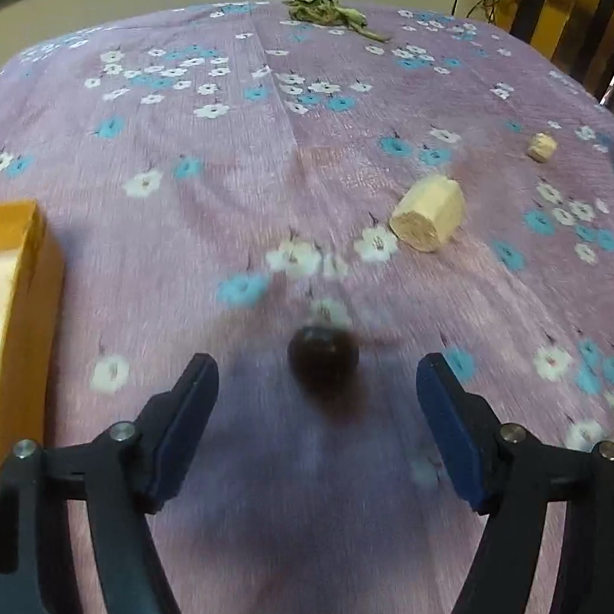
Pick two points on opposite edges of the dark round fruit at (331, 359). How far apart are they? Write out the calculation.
True size ≈ 2.8 cm
Edge pixels: (288, 359), (358, 359)
Size in the image = 358 - 288 = 70 px
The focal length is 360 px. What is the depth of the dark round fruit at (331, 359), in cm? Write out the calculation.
Distance from the camera = focal length × true size / size in the image = 360 × 2.8 / 70 = 14.4 cm
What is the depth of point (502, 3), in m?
1.038
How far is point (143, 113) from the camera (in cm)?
25.2
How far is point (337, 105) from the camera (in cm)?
27.1
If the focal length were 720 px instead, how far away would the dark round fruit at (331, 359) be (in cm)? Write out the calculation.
Distance from the camera = focal length × true size / size in the image = 720 × 2.8 / 70 = 28.8 cm
